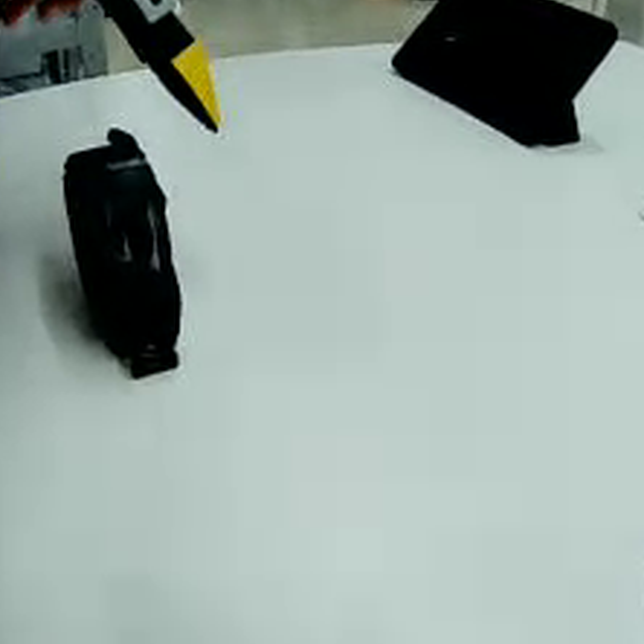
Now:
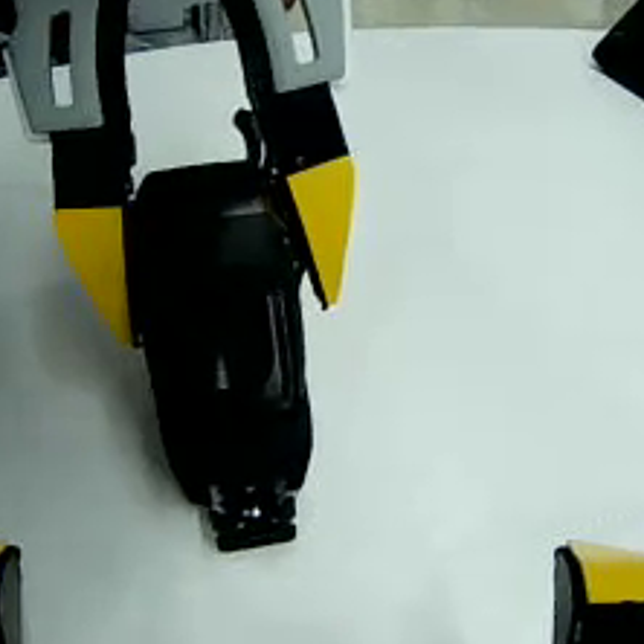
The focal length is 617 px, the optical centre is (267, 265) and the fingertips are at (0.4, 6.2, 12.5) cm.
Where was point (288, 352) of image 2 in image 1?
[162, 246]
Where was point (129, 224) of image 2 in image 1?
[66, 189]
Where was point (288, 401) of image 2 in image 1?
[165, 273]
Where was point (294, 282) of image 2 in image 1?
[162, 202]
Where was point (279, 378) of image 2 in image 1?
[158, 259]
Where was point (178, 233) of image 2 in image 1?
[91, 181]
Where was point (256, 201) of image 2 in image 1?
[135, 159]
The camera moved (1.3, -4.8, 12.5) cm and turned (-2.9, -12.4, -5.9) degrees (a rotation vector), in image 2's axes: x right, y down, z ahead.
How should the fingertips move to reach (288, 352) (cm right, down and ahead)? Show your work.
Match in image 1: (162, 246)
Lens distortion: small
Corrected for the turn = (162, 246) rotated by (2.9, 12.4, 5.9) degrees = (300, 211)
Disparity in y = 211 - 352 = -141 px
Pixels from centre = 211 - 265 = -54 px
Depth = (focal length * move down - pixels from centre * move ahead) / disparity = (617 * (-4.8) - (-54) * 12.5) / (-141) = (-2961.6 - (-675)) / (-141) = -2286.6 / (-141) = 16.2 cm
Right of the camera = (x - centre x) * depth / focal length = (288 - 267) * 16.2 / 617 = 0.6 cm
Down from the camera = (y - centre y) * depth / focal length = (352 - 265) * 16.2 / 617 = 2.3 cm
From the fingertips = (right, down, depth) - fingertips = (0.6, 2.3, 16.2) - (0.4, 6.2, 12.5) = (0.2, -3.9, 3.7) cm
Between the fingers? no
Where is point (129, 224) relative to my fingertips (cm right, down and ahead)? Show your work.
Match in image 1: (66, 189)
Lens distortion: too large to triangulate
Depth by eye ~ 17.1 cm
Right of the camera = (x - centre x) * depth / focal length = (129 - 267) * 17.1 / 617 = -3.8 cm
Down from the camera = (y - centre y) * depth / focal length = (224 - 265) * 17.1 / 617 = -1.1 cm
From the fingertips = (right, down, depth) - fingertips = (-3.8, -1.1, 17.1) - (0.4, 6.2, 12.5) = (-4.2, -7.3, 4.6) cm
Between the fingers? no
